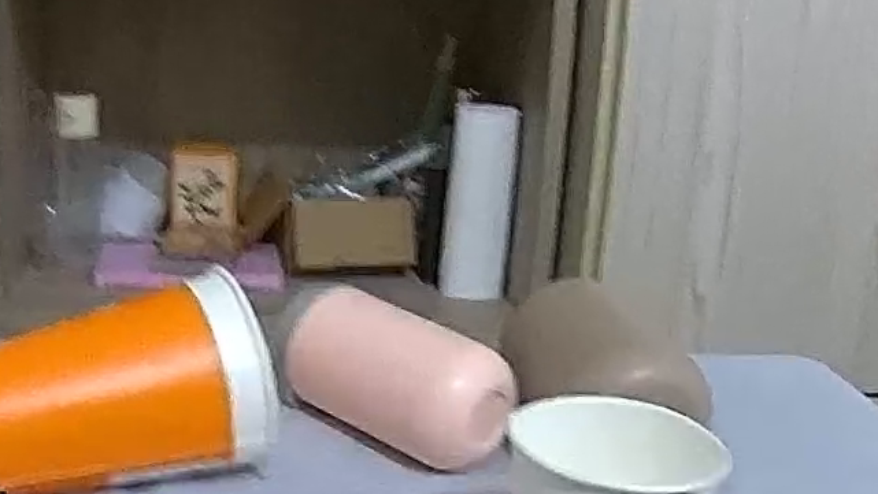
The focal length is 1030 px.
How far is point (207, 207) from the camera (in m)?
1.034
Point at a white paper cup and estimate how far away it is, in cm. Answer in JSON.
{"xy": [652, 449], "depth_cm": 34.9}
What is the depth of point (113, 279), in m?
0.944
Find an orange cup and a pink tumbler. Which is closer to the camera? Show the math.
Orange cup: at (165, 381), depth: about 40.9 cm
Pink tumbler: at (393, 375), depth: about 46.6 cm
Depths: 40.9 < 46.6
Answer: orange cup
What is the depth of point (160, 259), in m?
0.974
